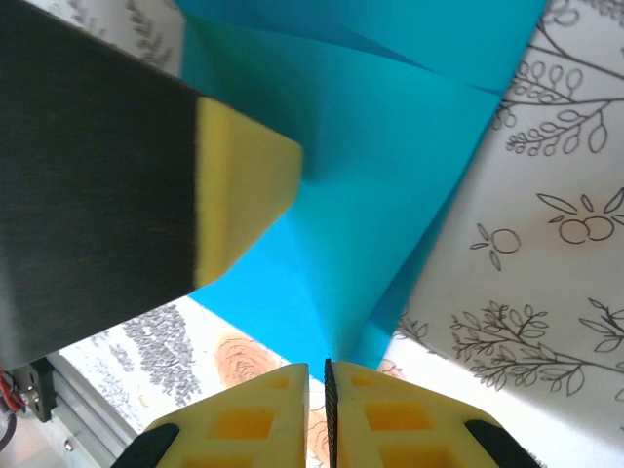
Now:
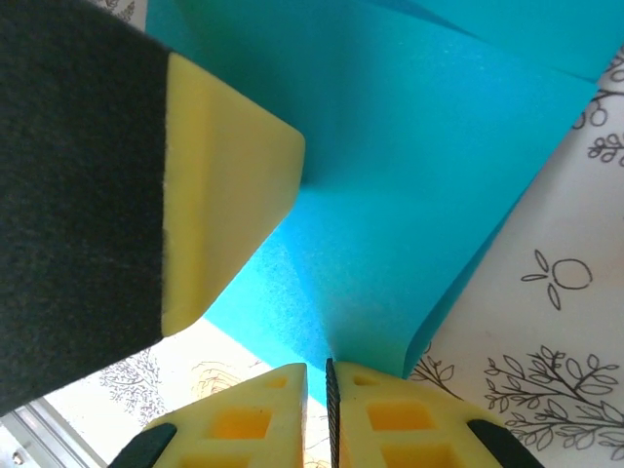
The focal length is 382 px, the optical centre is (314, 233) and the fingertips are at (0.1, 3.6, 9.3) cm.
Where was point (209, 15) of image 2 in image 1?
[227, 53]
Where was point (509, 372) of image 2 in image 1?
[469, 326]
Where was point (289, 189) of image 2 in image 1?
[290, 185]
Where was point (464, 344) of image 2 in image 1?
[433, 305]
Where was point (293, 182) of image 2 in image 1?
[292, 179]
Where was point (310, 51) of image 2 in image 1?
[302, 78]
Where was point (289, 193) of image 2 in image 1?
[288, 187]
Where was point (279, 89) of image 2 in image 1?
[280, 107]
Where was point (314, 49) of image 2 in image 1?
[304, 76]
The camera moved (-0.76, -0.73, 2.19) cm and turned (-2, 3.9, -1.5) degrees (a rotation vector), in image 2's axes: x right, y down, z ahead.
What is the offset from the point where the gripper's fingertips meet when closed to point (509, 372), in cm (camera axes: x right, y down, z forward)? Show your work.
Same point in image 1: (469, 326)
Lens distortion: small
With the camera's turn undone = (469, 326) rotated by (2, -3.9, 1.5) degrees = (436, 313)
Disparity in x = 436 - 509 = -73 px
Pixels from centre = 436 - 314 = 122 px
Depth = (focal length * move right - pixels from centre * move ahead) / disparity = (382 * (-0.76) - 122 * 2.19) / (-73) = (-290.32 - 267.18) / (-73) = -557.5 / (-73) = 7.6 cm
Right of the camera = (x - centre x) * depth / focal length = (509 - 314) * 7.6 / 382 = 3.9 cm
Down from the camera = (y - centre y) * depth / focal length = (372 - 233) * 7.6 / 382 = 2.8 cm
Offset = (right, down, depth) - fingertips = (3.9, 2.8, 7.6) - (0.1, 3.6, 9.3) = (3.8, -0.8, -1.7) cm
Between the fingers? maybe
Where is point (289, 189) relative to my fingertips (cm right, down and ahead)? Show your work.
Same point in image 1: (290, 185)
Lens distortion: small
With the camera's turn undone = (290, 185) rotated by (2, -3.9, 1.5) degrees = (265, 170)
Disparity in x = 265 - 289 = -24 px
Pixels from centre = 265 - 314 = -49 px
Depth = (focal length * move right - pixels from centre * move ahead) / disparity = (382 * (-0.76) - (-49) * 2.19) / (-24) = (-290.32 - (-107.31)) / (-24) = -183.01 / (-24) = 7.6 cm
Right of the camera = (x - centre x) * depth / focal length = (289 - 314) * 7.6 / 382 = -0.5 cm
Down from the camera = (y - centre y) * depth / focal length = (189 - 233) * 7.6 / 382 = -0.9 cm
Offset = (right, down, depth) - fingertips = (-0.5, -0.9, 7.6) - (0.1, 3.6, 9.3) = (-0.6, -4.5, -1.7) cm
Between the fingers? no
